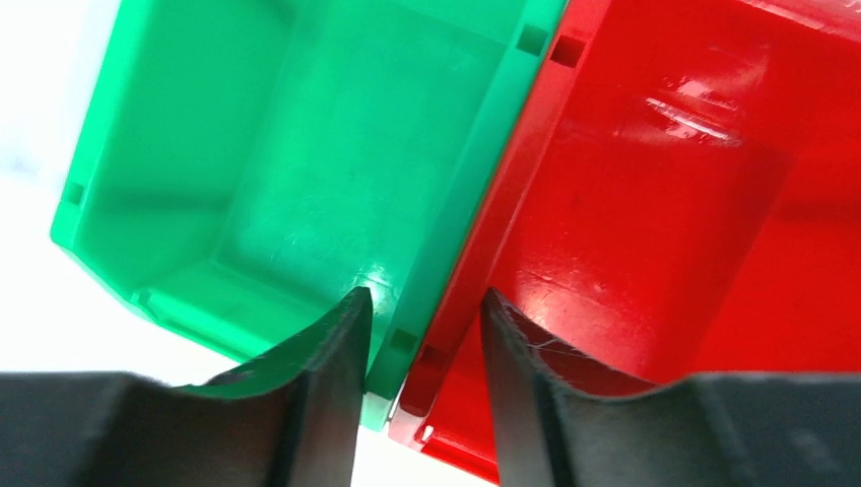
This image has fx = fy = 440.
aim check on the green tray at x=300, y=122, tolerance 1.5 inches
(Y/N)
N

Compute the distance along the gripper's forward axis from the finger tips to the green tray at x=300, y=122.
3.4 inches

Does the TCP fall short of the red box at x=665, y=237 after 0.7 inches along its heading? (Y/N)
Y

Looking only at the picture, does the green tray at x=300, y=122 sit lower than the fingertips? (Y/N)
N

